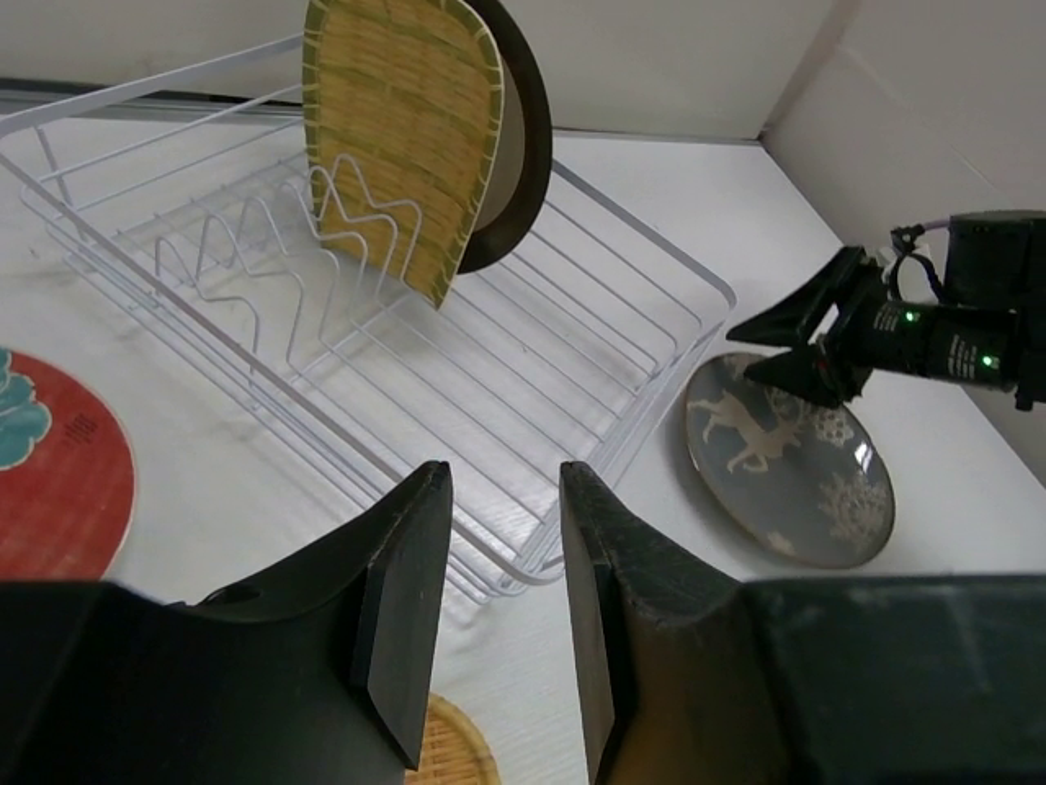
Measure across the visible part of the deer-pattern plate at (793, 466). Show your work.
True span ≈ 20.9 cm
Opposite edges: (687, 404), (892, 530)
Span in the image = √((892 - 687)² + (530 - 404)²) = 241 px
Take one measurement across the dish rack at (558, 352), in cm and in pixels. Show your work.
True span ≈ 45.4 cm
Opposite edges: (87, 95), (631, 458)
Span in the image = √((631 - 87)² + (458 - 95)²) = 654 px
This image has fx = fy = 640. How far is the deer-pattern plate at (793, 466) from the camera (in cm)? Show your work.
Distance from the camera = focal length · true span / span in the image = 640 · 20.9 / 241 = 55.5 cm
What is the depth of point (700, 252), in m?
0.722
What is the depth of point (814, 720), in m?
0.030
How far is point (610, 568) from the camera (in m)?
0.084
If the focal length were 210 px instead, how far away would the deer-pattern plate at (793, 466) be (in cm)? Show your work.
Distance from the camera = focal length · true span / span in the image = 210 · 20.9 / 241 = 18.2 cm
